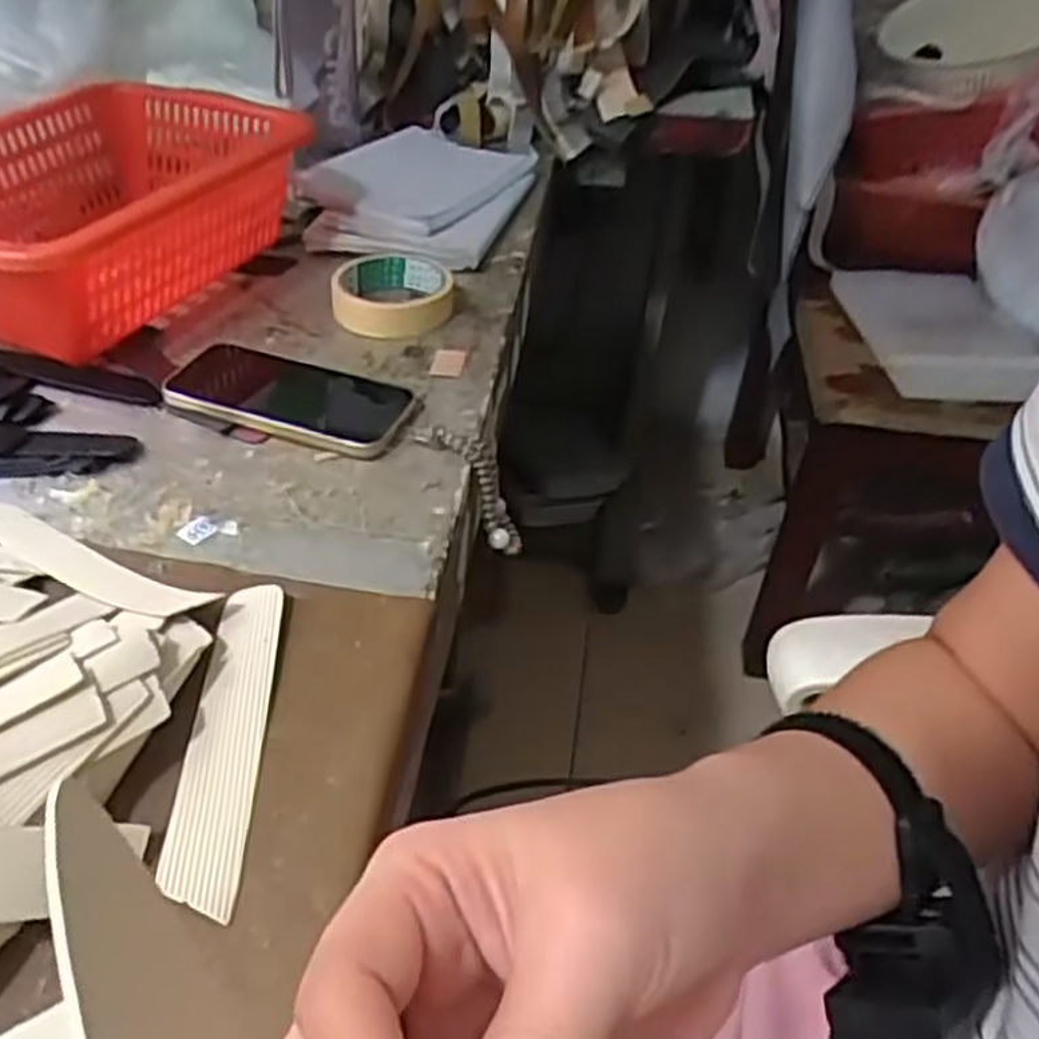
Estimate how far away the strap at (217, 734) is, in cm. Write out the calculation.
Endpoints: (256, 585), (192, 910)
Physical size ≈ 14.9 cm
Apparent size = √((256 − 192)² + (910 − 585)²) = 331 px
Focal length ≈ 950 px
Depth = focal length × physical size / apparent size = 950 × 14.9 / 331 = 42.8 cm
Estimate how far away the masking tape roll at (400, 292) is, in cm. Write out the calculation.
Endpoints: (330, 296), (454, 296)
Physical size ≈ 9.6 cm
Apparent size = 454 − 330 = 124 px
Depth = focal length × physical size / apparent size = 950 × 9.6 / 124 = 73.5 cm
